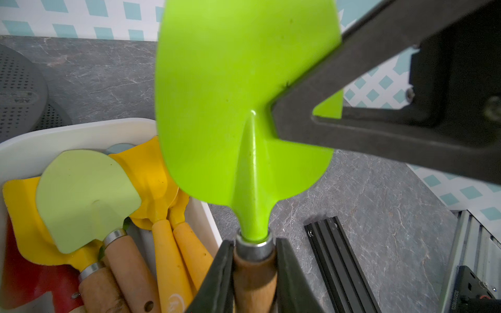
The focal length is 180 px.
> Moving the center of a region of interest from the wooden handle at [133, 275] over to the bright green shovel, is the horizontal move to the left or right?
right
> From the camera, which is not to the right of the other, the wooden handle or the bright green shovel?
the wooden handle
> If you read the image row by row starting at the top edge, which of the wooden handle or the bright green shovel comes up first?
the bright green shovel
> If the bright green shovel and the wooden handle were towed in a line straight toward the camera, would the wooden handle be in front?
no
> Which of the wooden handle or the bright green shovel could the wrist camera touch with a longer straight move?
the wooden handle
